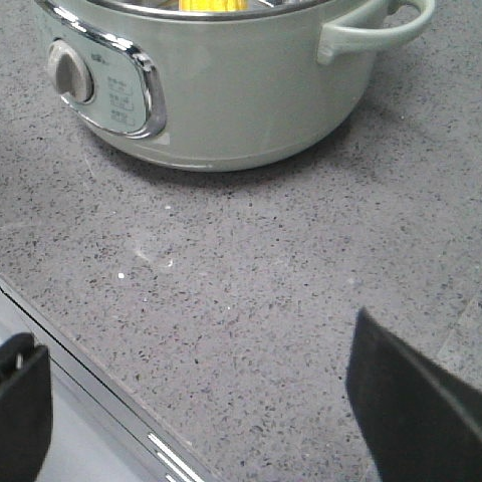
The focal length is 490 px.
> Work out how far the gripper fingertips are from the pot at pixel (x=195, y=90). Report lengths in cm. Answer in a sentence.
Distance is 20.1 centimetres.
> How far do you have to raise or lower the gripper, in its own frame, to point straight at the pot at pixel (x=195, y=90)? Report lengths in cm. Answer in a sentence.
Go 4.6 centimetres up.
